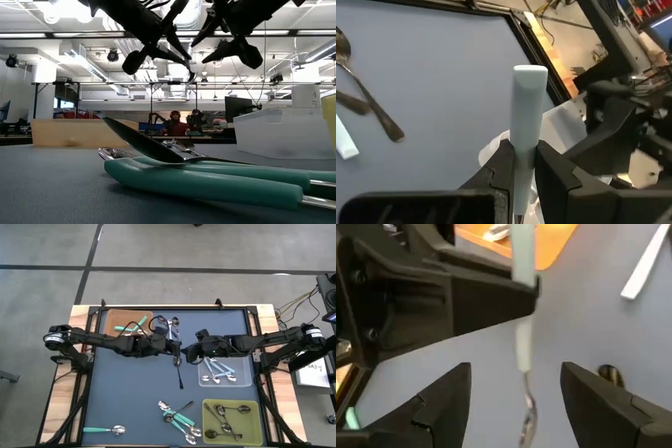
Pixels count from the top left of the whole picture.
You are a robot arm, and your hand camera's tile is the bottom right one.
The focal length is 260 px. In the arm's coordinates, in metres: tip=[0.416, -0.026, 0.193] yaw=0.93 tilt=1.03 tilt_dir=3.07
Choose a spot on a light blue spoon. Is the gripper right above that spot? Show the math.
Light blue spoon: pixel (522, 245)
Going straight down, the gripper lands at: (645, 421)
Gap right in the image ≈ 0.019 m, after correcting for the viewing angle (in raw pixels, the point is left of the landing spot)
Gap up in the image ≈ 0.045 m
Image right, in the arm's axes = (cos(yaw), sin(yaw)) = (cos(0.93), sin(0.93)) = (0.598, 0.802)
Image up, in the arm's axes = (-sin(yaw), cos(yaw)) = (-0.802, 0.598)
Move = gap right · image right + gap up · image up = 0.019 · (0.598, 0.802) + 0.045 · (-0.802, 0.598) = (-0.025, 0.042) m
Goal = tip + move = (0.416, -0.026) + (-0.025, 0.042) = (0.391, 0.016) m
Length of the move = √((-0.025)² + 0.042²) = 0.049 m
Lined up (within 0.02 m)? 0.049 ≥ 0.02, so no
